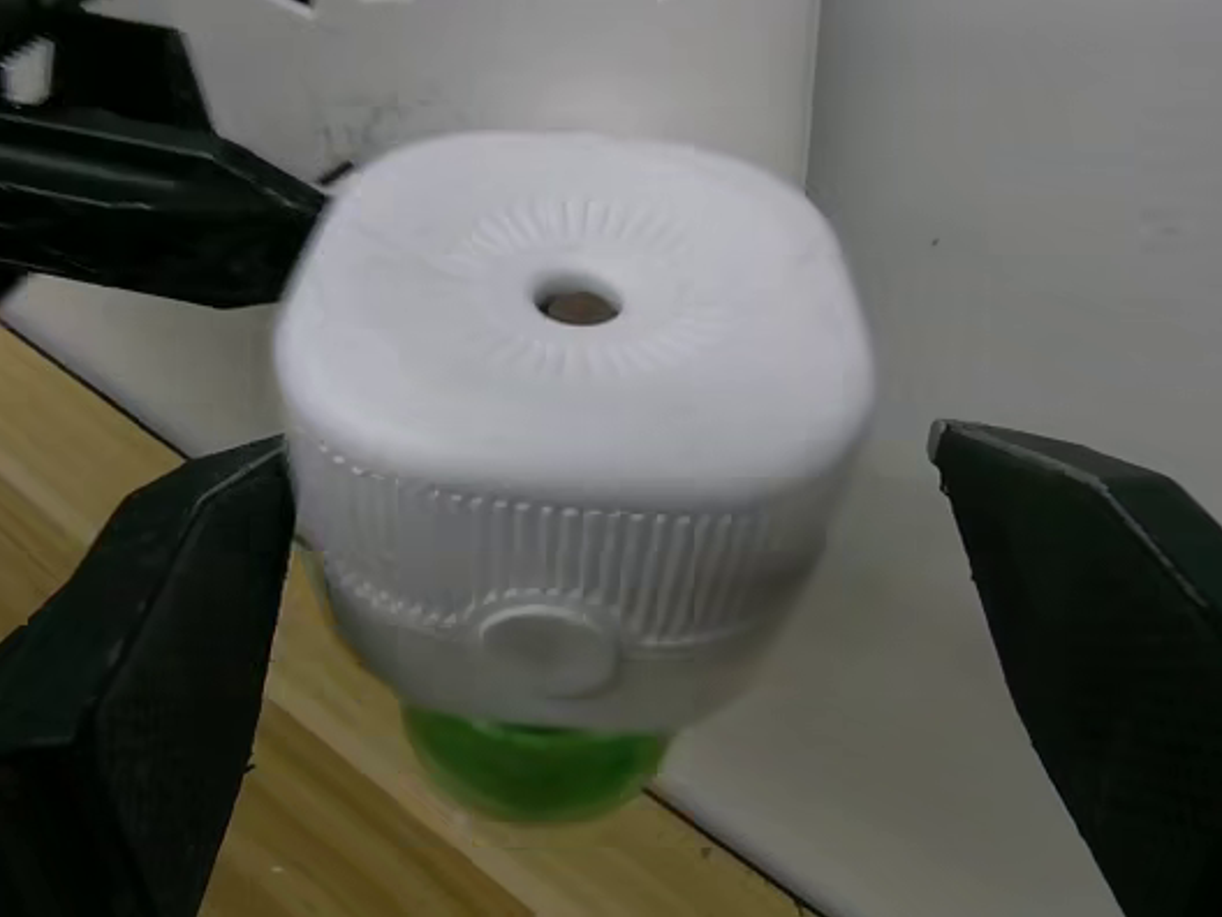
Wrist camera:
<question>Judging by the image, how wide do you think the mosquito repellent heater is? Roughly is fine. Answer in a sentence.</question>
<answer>For the mosquito repellent heater, the width is 5cm.</answer>
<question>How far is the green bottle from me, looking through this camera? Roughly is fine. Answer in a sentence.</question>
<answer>The green bottle is at a depth of 10cm.</answer>
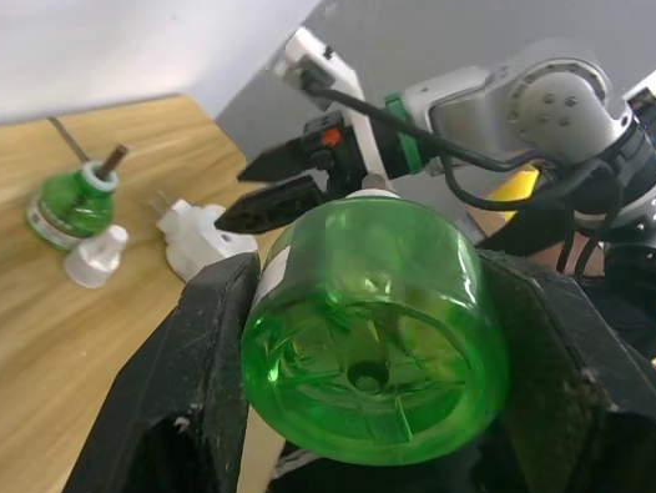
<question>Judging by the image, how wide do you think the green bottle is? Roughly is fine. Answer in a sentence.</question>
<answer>For the green bottle, the width is 4cm.</answer>
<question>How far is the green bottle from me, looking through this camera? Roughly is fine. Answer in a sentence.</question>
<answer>The green bottle is at a depth of 7cm.</answer>
